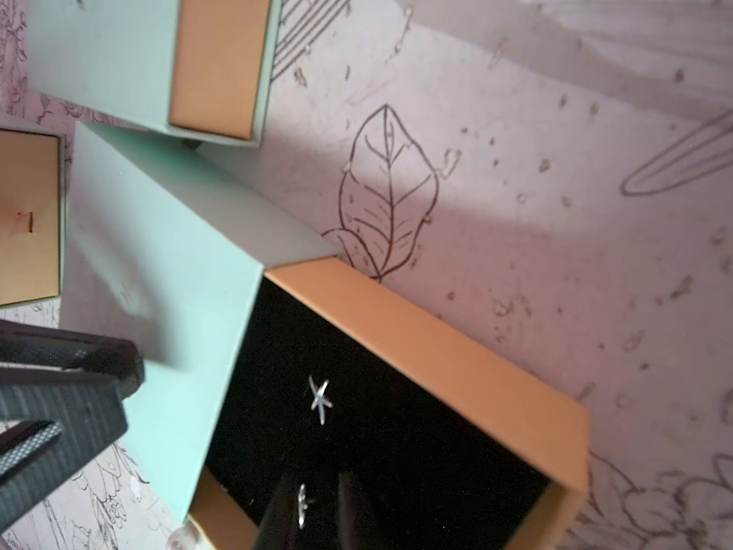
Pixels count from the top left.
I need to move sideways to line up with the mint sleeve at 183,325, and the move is 0.04 m to the left.
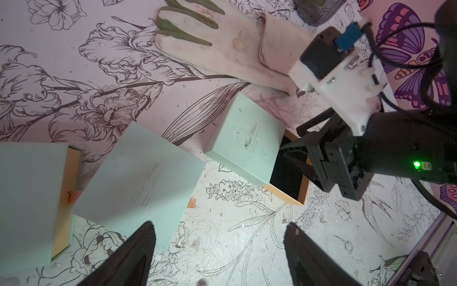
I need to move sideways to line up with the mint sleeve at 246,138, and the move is 0.04 m to the right.
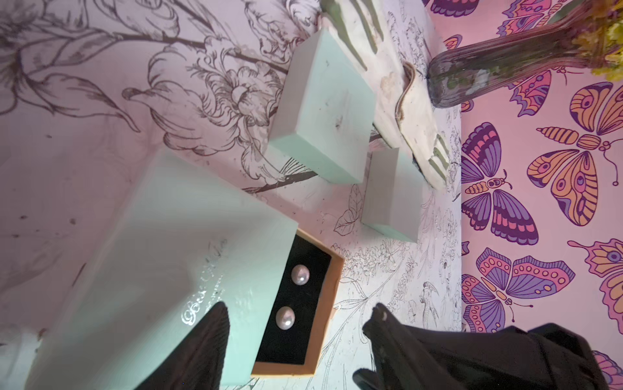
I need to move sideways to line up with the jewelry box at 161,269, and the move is 0.06 m to the left.
